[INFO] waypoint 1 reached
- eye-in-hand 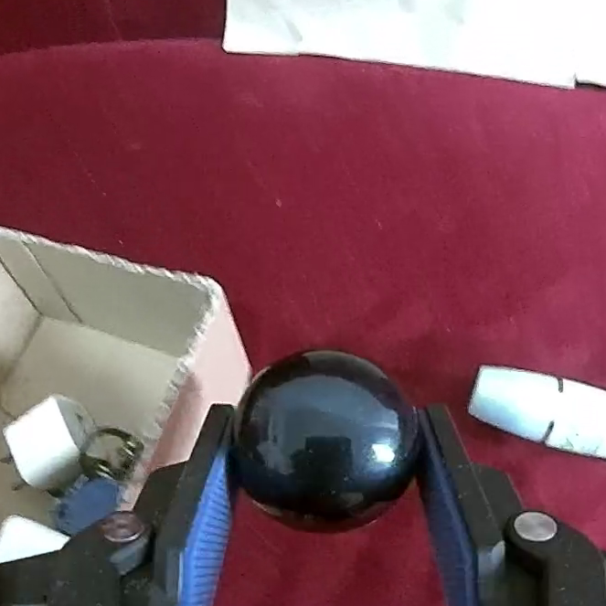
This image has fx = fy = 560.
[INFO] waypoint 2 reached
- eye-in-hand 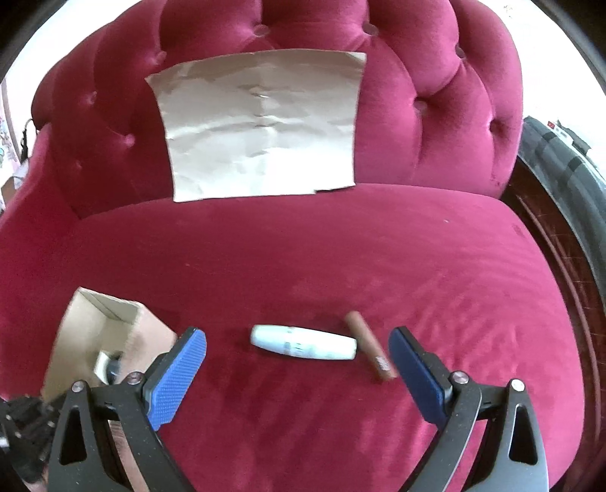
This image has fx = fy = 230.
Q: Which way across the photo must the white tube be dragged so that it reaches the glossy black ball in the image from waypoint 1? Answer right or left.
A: left
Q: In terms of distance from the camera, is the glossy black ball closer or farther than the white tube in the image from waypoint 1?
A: closer
